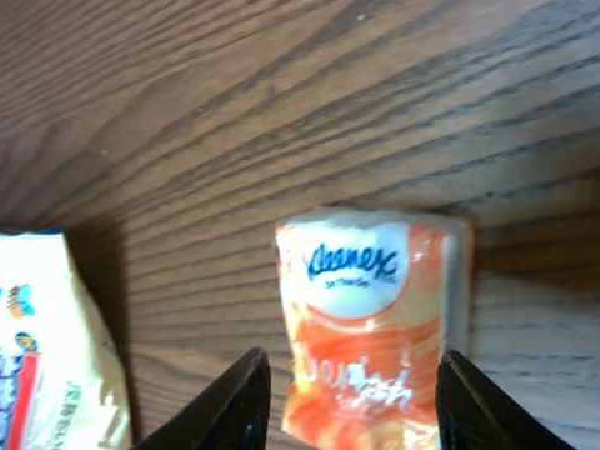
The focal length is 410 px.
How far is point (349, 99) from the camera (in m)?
0.13
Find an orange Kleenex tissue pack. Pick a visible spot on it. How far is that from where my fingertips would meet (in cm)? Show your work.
Where the fingertips would meet: at (350, 372), depth ≈ 9.5 cm
Orange Kleenex tissue pack: at (375, 264), depth ≈ 10.2 cm
Forward = object depth - fingertip depth = 10.2 - 9.5 = 0.7 cm
Right of the fingertips ≈ 0.6 cm
Down from the fingertips ≈ -2.4 cm
Straight-line distance = √(forward² + right² + down²) = √(0.7² + 0.6² + (-2.4)²) = 2.6 cm
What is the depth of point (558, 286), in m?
0.11
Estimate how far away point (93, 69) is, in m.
0.18
